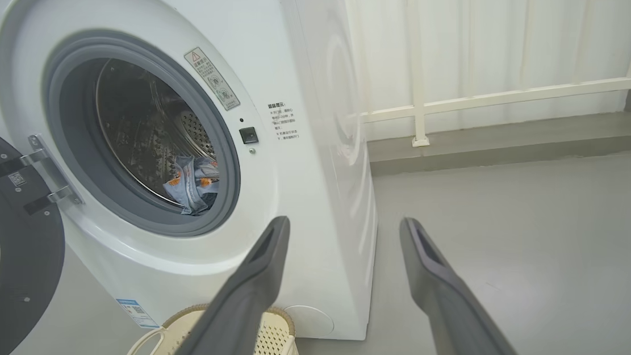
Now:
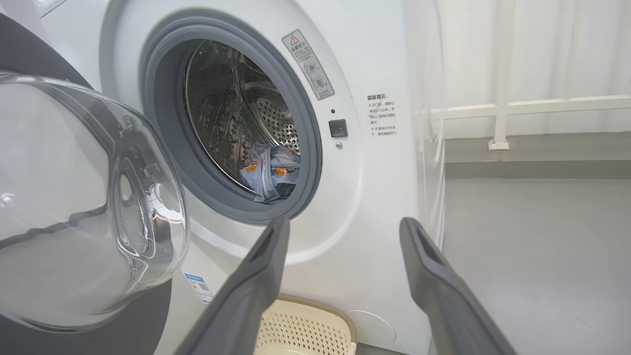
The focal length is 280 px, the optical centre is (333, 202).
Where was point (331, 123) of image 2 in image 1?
[242, 131]
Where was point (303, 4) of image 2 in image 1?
[197, 24]
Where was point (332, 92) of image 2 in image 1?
[238, 103]
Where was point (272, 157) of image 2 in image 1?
[196, 168]
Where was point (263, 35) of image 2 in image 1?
[165, 53]
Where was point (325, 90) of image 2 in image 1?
[231, 101]
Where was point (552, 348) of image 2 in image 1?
hidden
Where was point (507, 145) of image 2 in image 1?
[427, 141]
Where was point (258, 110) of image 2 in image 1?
[183, 123]
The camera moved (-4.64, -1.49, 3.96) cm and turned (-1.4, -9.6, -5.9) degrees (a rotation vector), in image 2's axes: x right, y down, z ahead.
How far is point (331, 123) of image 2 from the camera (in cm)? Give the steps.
Same point in image 1: (242, 131)
Lens distortion: small
Without the rotation = (242, 131) rotated by (1.4, 9.6, 5.9) degrees = (299, 120)
Shift in x = 299 - 331 = -32 px
Pixels from centre = 299 - 333 = -34 px
Depth = (focal length * move right - pixels from centre * move ahead) / shift = (280 * (-4.64) - (-34) * 3.96) / (-32) = (-1299.2 - (-134.64)) / (-32) = -1164.56 / (-32) = 36.4 cm
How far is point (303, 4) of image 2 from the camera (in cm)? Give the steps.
Same point in image 1: (197, 24)
Lens distortion: small
Without the rotation = (197, 24) rotated by (1.4, 9.6, 5.9) degrees = (267, 15)
Shift in x = 267 - 303 = -36 px
Pixels from centre = 267 - 333 = -66 px
Depth = (focal length * move right - pixels from centre * move ahead) / shift = (280 * (-4.64) - (-66) * 3.96) / (-36) = (-1299.2 - (-261.36)) / (-36) = -1037.84 / (-36) = 28.8 cm
